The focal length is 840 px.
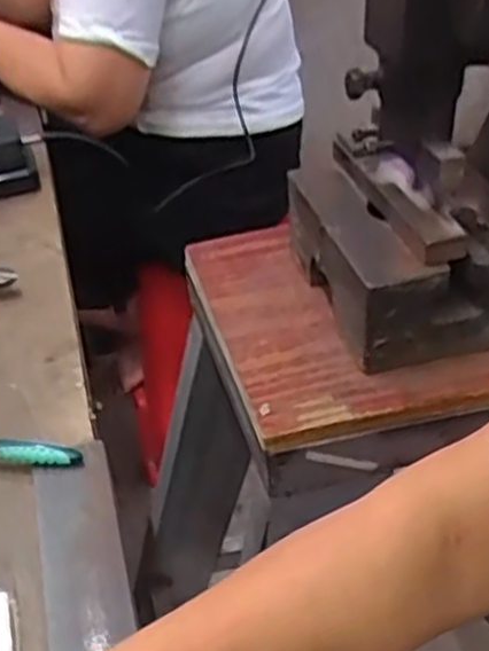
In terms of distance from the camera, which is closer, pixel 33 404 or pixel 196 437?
pixel 33 404

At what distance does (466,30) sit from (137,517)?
1.09m

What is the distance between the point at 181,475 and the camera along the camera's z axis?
98.7 cm

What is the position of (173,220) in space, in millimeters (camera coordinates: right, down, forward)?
(-100, -142, 1196)

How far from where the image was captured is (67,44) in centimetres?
107.6

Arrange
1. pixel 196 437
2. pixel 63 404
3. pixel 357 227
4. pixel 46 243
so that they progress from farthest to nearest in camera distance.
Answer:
1. pixel 196 437
2. pixel 46 243
3. pixel 357 227
4. pixel 63 404

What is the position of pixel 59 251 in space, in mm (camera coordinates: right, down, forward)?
(-171, -66, 777)

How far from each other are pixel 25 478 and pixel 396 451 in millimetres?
285

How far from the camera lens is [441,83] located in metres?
0.62

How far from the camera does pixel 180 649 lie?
0.34m

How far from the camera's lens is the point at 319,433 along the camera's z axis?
62.1cm

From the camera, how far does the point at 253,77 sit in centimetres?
119.3

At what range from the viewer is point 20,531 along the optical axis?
498 mm

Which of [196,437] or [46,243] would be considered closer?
[46,243]

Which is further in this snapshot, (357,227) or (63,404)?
(357,227)

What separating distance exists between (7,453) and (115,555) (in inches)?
4.57

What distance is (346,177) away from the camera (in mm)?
766

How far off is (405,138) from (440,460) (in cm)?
29.0

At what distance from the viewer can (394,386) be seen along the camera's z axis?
64.7 cm

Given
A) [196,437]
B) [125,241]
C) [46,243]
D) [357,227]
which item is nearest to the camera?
[357,227]

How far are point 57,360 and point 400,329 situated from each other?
0.26 m

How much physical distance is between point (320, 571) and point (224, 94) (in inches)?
36.70

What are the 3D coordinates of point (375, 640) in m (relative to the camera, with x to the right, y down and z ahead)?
(0.063, 0.149, 0.384)
